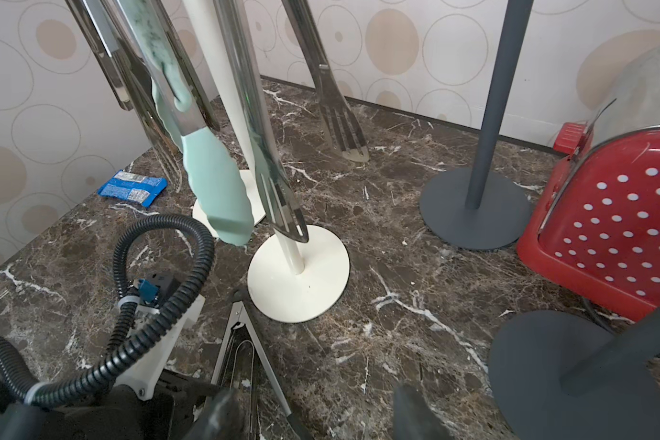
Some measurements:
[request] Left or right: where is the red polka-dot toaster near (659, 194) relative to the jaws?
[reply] right
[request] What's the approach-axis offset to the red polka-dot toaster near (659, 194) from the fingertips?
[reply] 16.3 cm
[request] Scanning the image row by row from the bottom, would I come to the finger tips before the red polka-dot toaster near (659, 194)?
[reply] yes
